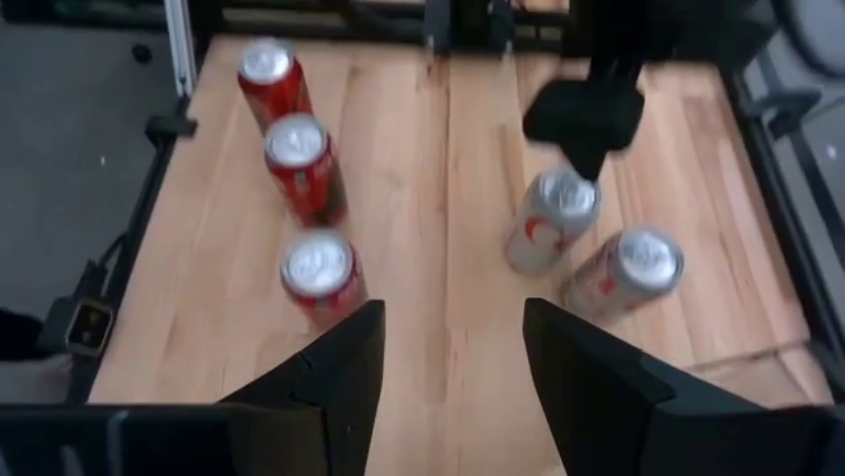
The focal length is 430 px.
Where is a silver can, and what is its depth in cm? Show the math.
Location: (629, 275)
Edge pixels: (605, 243), (637, 307)
Span in pixels = sqrt((637 - 605)^2 + (307 - 243)^2) = 72 px
Real span: about 5.8 cm
Distance from the camera = focal length * real span / span in pixels = 430 * 5.8 / 72 = 34.6 cm
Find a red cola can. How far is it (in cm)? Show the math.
Location: (324, 284)
Edge pixels: (293, 299), (355, 252)
Span in pixels = sqrt((355 - 293)^2 + (299 - 252)^2) = 78 px
Real span: about 5.9 cm
Distance from the camera = focal length * real span / span in pixels = 430 * 5.9 / 78 = 32.5 cm
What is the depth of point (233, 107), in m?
0.548
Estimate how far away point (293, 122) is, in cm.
38.9
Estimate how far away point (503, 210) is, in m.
0.499
